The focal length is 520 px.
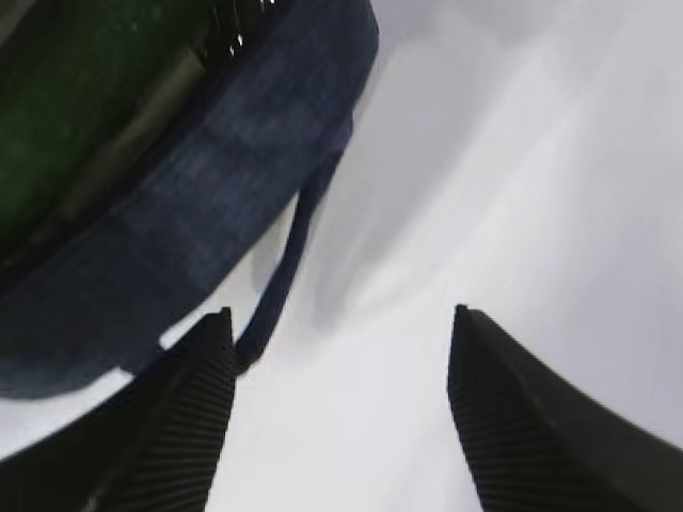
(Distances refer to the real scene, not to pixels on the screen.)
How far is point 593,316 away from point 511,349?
0.694 ft

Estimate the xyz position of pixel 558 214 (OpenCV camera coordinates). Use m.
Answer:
(0.115, -0.012, 0.282)

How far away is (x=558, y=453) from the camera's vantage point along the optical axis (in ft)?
0.221

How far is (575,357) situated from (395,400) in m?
0.099

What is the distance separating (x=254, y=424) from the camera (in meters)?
0.294

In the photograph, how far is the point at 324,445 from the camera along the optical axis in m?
0.292

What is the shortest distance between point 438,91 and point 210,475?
0.237 meters

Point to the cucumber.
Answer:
(65, 118)

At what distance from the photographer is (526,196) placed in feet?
0.929

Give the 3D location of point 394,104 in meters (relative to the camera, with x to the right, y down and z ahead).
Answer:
(0.028, -0.073, 0.289)

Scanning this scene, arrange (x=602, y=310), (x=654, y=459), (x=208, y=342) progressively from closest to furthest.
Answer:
(x=654, y=459) → (x=208, y=342) → (x=602, y=310)

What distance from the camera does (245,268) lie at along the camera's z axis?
0.959ft

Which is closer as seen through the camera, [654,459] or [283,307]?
[654,459]

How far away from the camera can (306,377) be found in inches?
11.48

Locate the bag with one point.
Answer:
(213,203)

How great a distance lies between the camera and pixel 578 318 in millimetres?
282

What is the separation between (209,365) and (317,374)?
0.198 m

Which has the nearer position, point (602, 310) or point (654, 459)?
point (654, 459)

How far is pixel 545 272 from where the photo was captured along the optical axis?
28.2 cm
